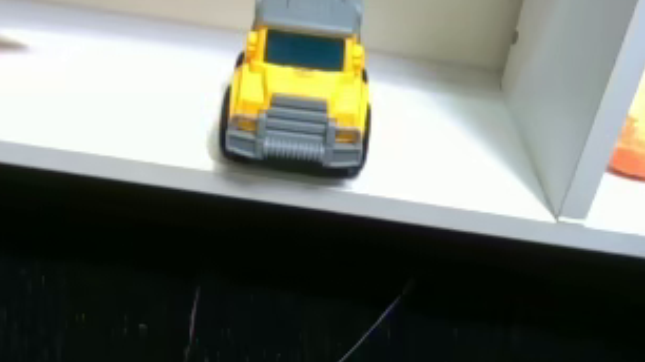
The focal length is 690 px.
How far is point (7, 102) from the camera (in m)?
0.321
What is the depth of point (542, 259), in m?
0.449
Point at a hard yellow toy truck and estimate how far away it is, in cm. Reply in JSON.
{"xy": [300, 78], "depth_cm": 26.9}
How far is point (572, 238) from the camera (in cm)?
30.1
